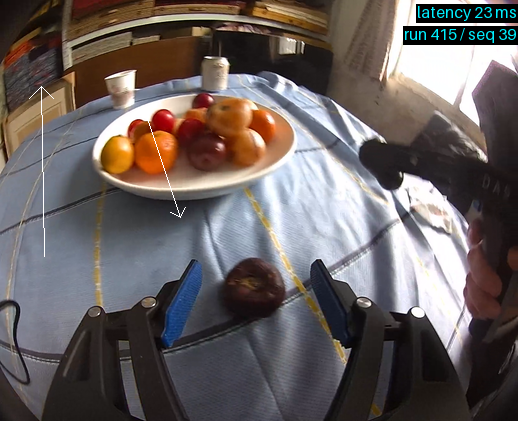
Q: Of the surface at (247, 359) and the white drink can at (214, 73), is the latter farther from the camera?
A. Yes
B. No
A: A
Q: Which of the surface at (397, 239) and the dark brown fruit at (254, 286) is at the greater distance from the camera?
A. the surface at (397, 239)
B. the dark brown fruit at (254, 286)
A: A
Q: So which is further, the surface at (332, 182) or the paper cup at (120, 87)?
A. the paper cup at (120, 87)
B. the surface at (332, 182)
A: A
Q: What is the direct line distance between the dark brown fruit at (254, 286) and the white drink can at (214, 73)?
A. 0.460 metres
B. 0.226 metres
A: A
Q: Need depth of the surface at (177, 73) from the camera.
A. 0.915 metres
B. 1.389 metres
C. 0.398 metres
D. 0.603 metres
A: A
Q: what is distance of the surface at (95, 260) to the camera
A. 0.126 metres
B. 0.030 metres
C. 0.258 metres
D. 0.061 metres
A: A
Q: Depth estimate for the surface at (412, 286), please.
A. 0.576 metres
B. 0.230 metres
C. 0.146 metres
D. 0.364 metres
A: C
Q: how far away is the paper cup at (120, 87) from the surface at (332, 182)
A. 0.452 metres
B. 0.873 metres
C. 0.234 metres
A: A
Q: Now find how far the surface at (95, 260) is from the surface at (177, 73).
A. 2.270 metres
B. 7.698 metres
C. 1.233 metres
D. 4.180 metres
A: C
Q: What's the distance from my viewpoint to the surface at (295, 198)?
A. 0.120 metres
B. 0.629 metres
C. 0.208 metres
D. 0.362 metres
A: C
